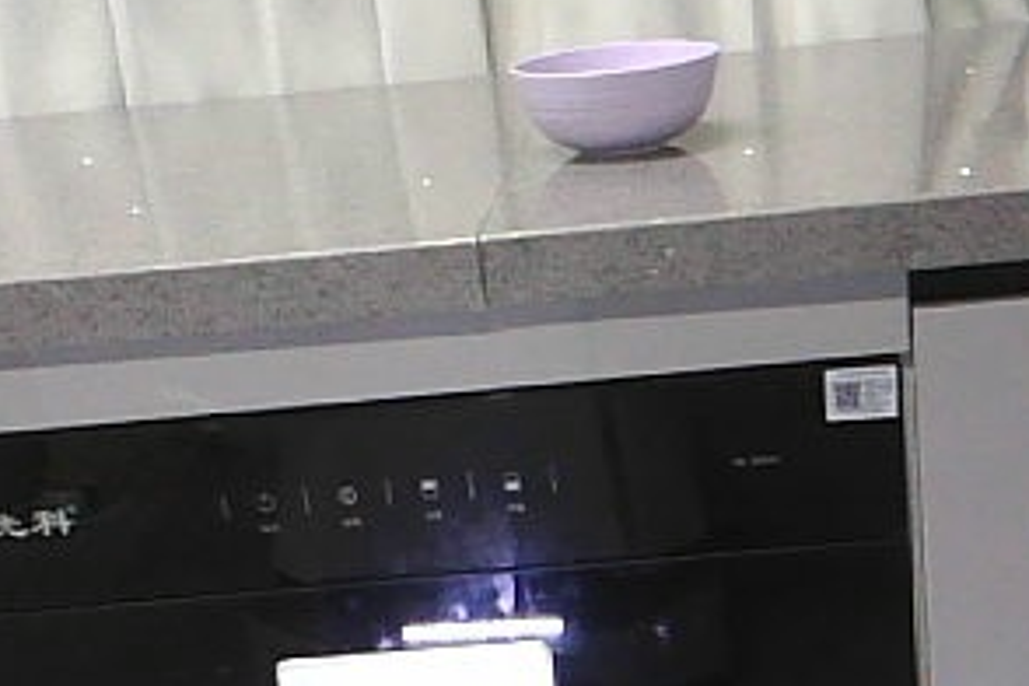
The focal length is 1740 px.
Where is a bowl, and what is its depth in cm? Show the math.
Pixel: (610, 99)
Edges: (522, 107), (707, 91)
Span in the image = sqrt((707 - 522)^2 + (107 - 91)^2) = 186 px
Actual span ≈ 11.4 cm
Distance = focal length * actual span / span in the image = 1740 * 11.4 / 186 = 106.6 cm
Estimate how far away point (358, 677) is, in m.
1.026
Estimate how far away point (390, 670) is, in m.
1.023
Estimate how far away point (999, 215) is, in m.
0.899
